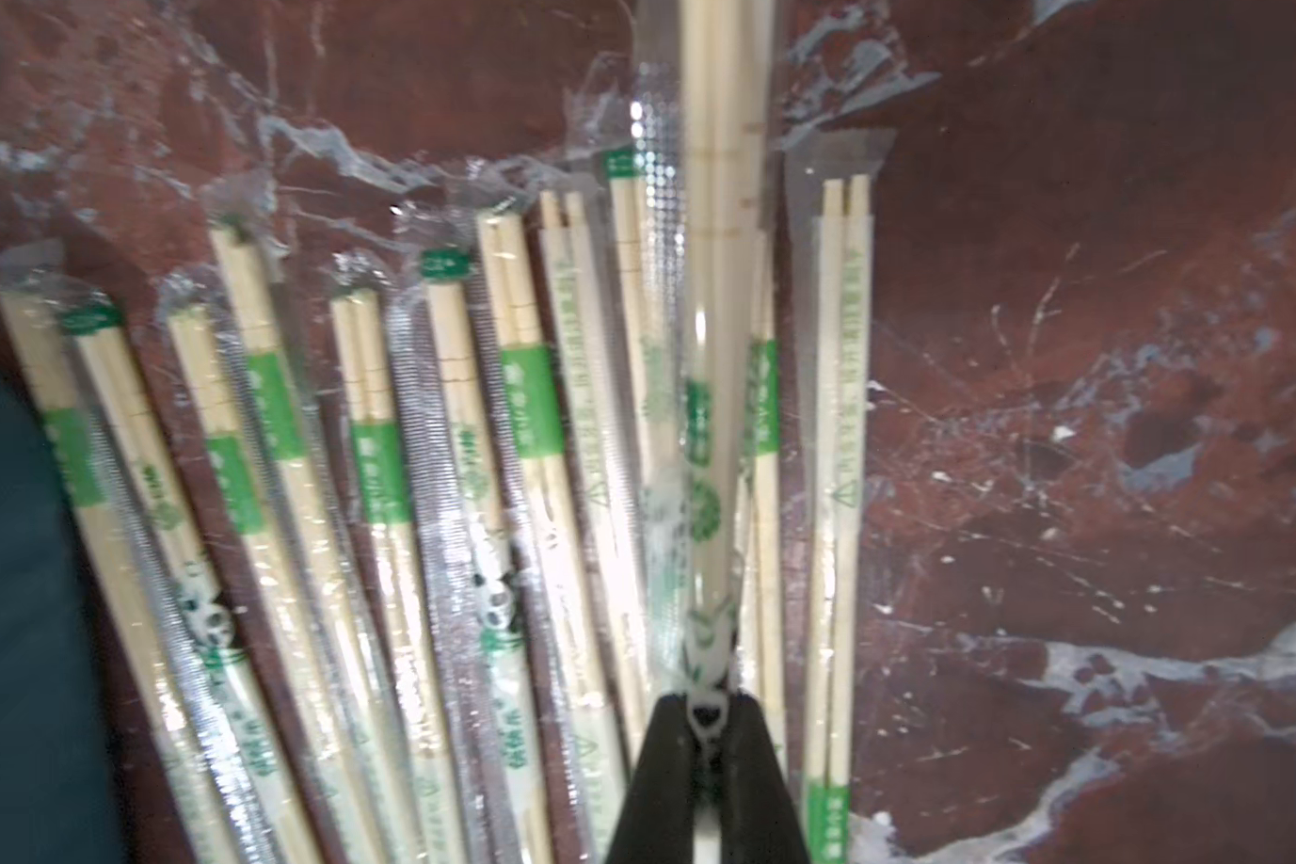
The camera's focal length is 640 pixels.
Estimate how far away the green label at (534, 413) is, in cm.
15.4
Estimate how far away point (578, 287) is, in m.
0.152
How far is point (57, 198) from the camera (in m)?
0.165
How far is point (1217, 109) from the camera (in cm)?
13.3
